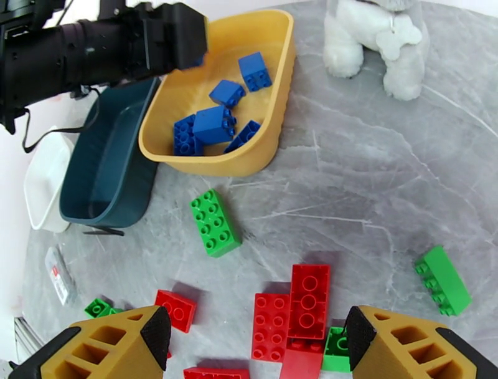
Give the along-axis distance from the fingertip plane to the green lego located at column 434, row 267. Measure in centimeters. Digits only. 6.0
Give the along-axis distance from the fingertip plane to the yellow tray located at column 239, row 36. Measure in centimeters. Digits only. 36.0
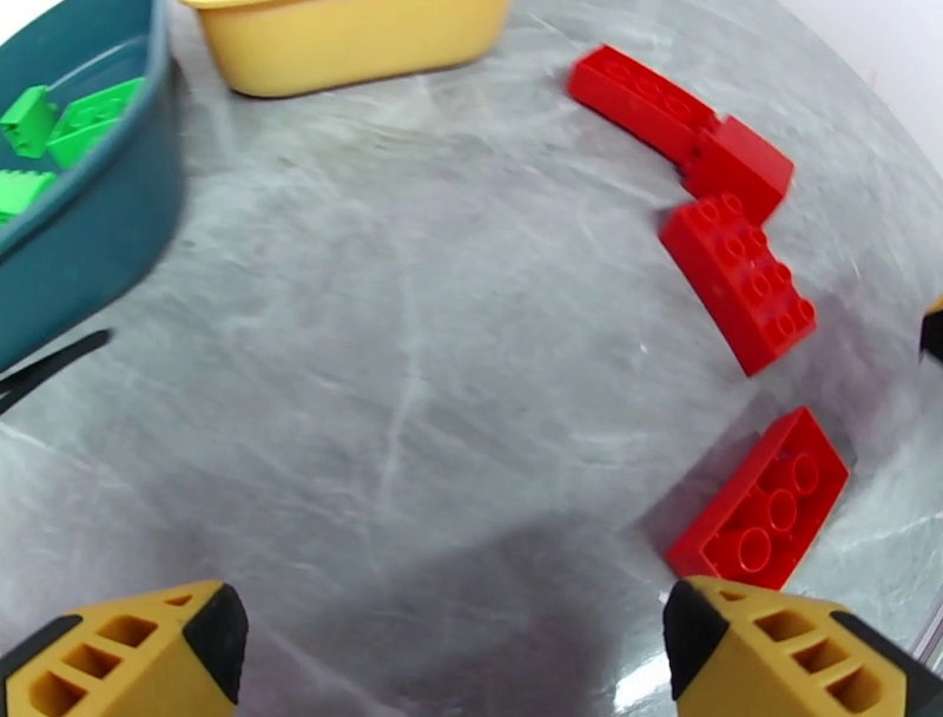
Give the along-axis distance from the fingertip plane to the yellow tray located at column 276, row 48. Measure in centimeters. Digits only. 13.7
